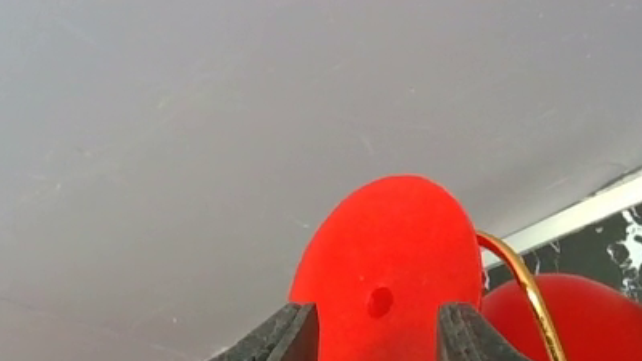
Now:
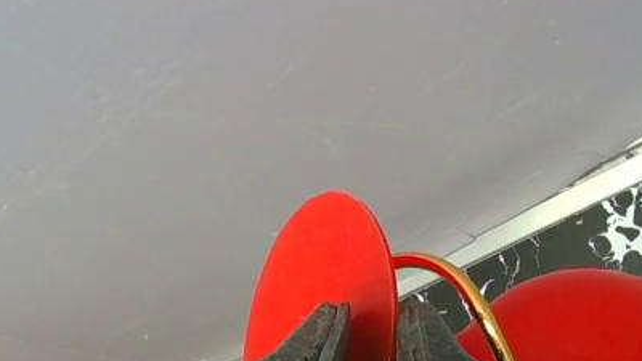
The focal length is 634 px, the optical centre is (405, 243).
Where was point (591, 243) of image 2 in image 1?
[610, 250]
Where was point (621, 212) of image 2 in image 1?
[641, 222]
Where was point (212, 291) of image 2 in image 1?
[242, 279]
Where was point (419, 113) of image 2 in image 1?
[453, 116]
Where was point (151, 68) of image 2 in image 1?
[209, 60]
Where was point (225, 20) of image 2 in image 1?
[281, 19]
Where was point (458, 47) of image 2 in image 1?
[494, 55]
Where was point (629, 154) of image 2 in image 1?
out of view
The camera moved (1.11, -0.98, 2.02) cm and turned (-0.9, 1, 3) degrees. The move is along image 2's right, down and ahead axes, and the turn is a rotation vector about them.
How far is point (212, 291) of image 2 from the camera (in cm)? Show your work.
In image 1: (242, 279)
Lens distortion: small
Without the rotation = (242, 279) rotated by (0.9, -1, -3) degrees = (232, 278)
Parallax in x = 232 - 212 = 20 px
Pixels from centre = 232 - 405 = -173 px
Depth = (focal length * move right - pixels from centre * move ahead) / parallax = (634 * 1.11 - (-173) * 2.02) / 20 = (703.74 - (-349.46)) / 20 = 1053.2 / 20 = 52.7 cm
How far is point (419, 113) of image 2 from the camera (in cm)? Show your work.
In image 1: (453, 116)
Lens distortion: small
Without the rotation = (453, 116) rotated by (0.9, -1, -3) degrees = (435, 104)
Parallax in x = 435 - 419 = 16 px
Pixels from centre = 435 - 405 = 30 px
Depth = (focal length * move right - pixels from centre * move ahead) / parallax = (634 * 1.11 - 30 * 2.02) / 16 = (703.74 - 60.6) / 16 = 643.14 / 16 = 40.2 cm
